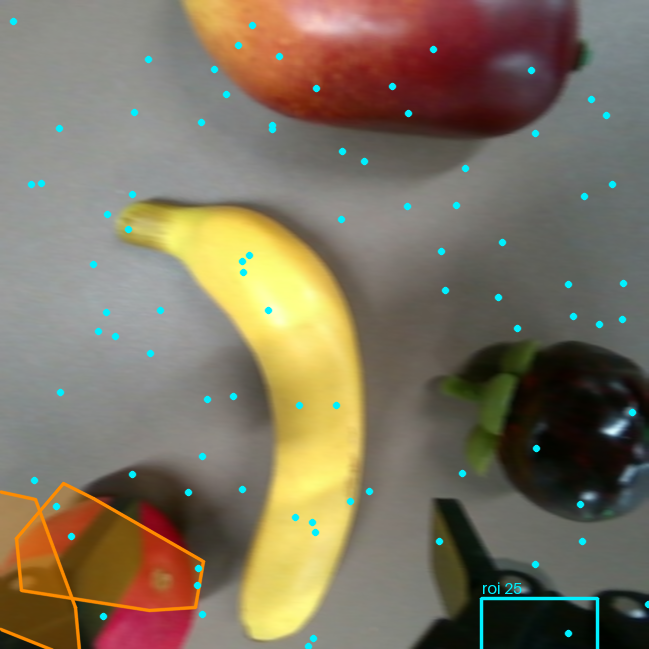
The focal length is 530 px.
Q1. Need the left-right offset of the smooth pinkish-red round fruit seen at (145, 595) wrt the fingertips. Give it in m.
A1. 0.053 meters to the left

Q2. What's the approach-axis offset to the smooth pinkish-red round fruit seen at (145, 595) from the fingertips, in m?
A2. About 0.022 meters

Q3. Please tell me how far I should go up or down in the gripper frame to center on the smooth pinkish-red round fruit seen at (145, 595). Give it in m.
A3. 0.037 meters down

